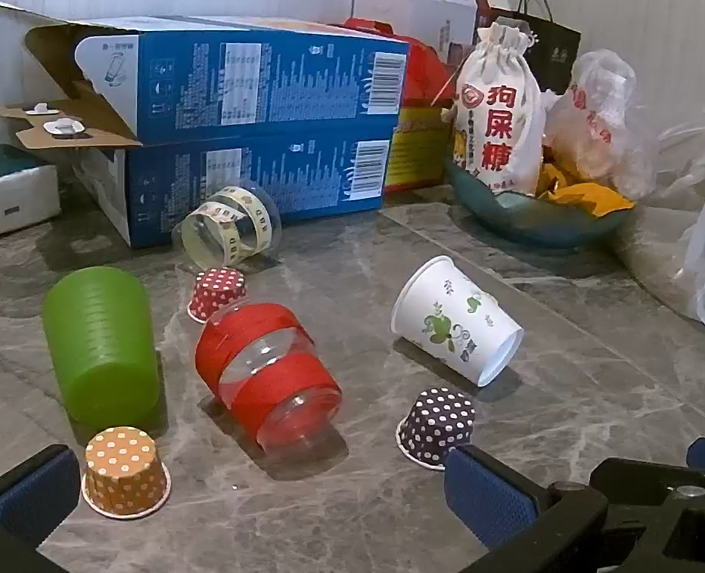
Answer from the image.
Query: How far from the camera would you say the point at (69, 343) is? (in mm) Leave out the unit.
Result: 294
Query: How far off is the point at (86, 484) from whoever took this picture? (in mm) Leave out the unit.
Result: 260
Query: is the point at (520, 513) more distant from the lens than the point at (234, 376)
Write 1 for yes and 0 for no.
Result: 0
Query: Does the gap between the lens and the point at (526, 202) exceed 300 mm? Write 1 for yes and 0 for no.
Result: 1
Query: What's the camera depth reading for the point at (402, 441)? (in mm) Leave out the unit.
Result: 342
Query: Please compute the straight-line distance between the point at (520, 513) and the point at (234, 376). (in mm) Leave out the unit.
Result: 224
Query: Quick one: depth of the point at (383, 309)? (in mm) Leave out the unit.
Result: 481
